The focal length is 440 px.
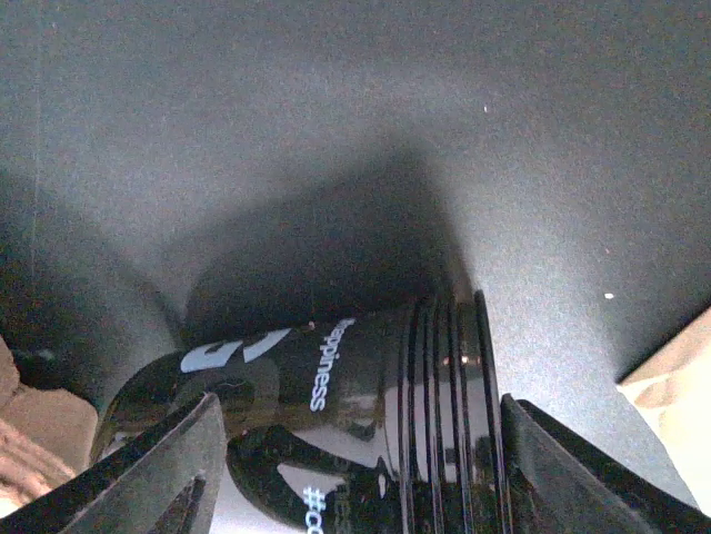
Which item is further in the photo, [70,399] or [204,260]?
[70,399]

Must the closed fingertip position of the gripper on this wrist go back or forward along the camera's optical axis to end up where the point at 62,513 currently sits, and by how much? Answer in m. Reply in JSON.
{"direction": "back", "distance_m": 0.044}

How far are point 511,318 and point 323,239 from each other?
0.072 meters

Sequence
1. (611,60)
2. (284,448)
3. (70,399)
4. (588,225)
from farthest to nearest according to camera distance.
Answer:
(70,399) > (588,225) > (611,60) > (284,448)

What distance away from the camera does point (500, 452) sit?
0.265 ft

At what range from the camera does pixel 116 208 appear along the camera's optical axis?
0.141m

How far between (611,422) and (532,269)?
0.082 meters

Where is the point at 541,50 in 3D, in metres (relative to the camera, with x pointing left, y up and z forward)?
(-0.049, 0.059, 0.115)

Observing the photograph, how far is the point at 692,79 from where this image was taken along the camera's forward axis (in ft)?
0.385

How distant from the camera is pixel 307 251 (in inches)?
5.73

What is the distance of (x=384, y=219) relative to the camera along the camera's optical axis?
139mm

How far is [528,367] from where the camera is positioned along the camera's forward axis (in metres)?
0.164

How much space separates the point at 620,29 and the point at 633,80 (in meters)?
0.014

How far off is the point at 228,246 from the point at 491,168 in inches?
3.45

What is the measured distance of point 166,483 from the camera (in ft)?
0.205

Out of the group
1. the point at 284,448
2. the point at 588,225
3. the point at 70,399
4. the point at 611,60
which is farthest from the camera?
the point at 70,399

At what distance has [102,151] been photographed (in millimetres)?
133

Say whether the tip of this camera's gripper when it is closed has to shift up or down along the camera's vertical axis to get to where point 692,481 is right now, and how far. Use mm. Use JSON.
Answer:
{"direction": "down", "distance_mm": 30}

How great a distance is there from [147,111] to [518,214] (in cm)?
11.6

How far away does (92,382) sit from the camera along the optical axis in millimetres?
177

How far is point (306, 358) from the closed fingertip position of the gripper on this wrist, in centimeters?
2.2

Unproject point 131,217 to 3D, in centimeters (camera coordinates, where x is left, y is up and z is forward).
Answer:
(7.4, 1.7, 14.2)

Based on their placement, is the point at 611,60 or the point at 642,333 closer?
the point at 611,60

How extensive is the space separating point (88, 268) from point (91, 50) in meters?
0.071

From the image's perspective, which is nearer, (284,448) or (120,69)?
(284,448)

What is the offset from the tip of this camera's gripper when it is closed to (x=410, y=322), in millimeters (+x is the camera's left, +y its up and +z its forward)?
(-12, 21, 11)

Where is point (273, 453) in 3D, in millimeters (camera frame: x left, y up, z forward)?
(18, -40, 95)
